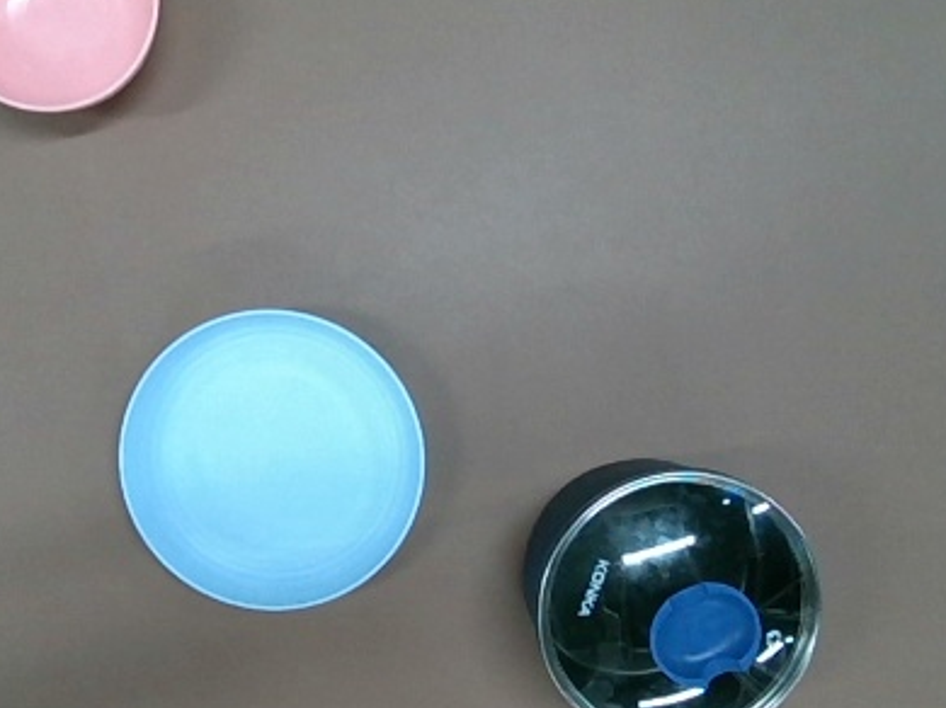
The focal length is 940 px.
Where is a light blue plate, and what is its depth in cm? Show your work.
Pixel: (270, 447)
Endpoints: (120, 460), (423, 460)
Apparent size = 423 - 120 = 303 px
Actual size ~ 19.7 cm
Depth = focal length * actual size / apparent size = 940 * 19.7 / 303 = 61.1 cm
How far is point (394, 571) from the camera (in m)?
0.64
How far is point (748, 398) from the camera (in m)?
0.63
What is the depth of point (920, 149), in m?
0.61
